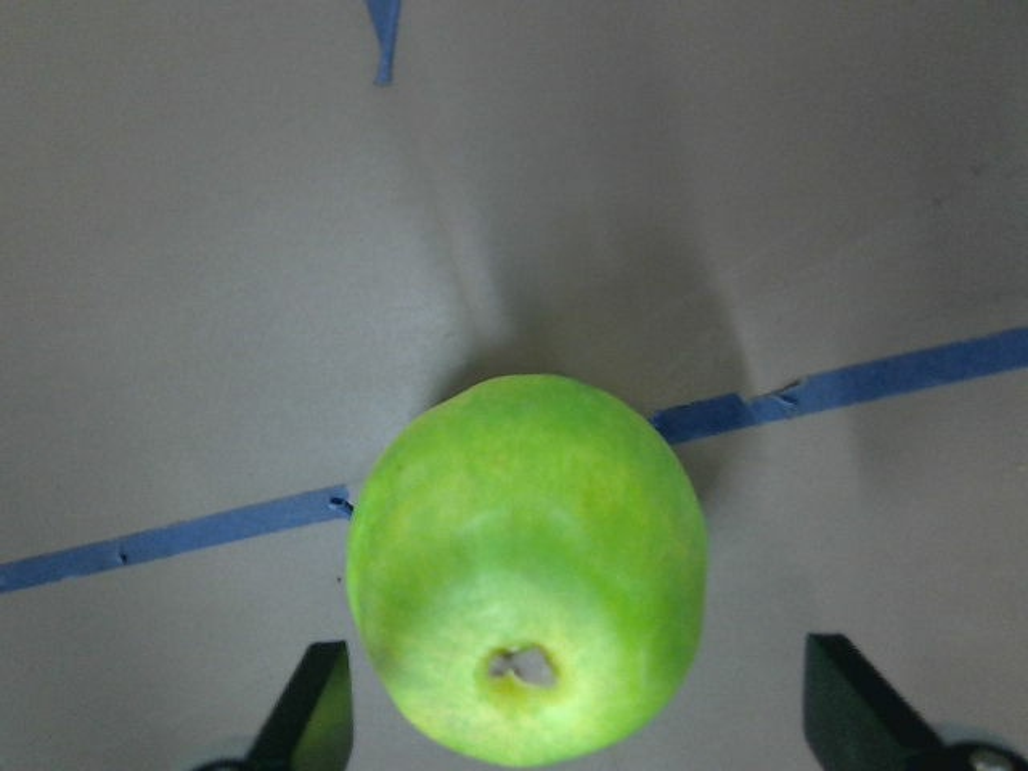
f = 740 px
How much is the width of the fruit? Report lengths in centimeters.
7.4 cm
depth from camera for the fruit
Report lengths in centimeters.
13.4 cm
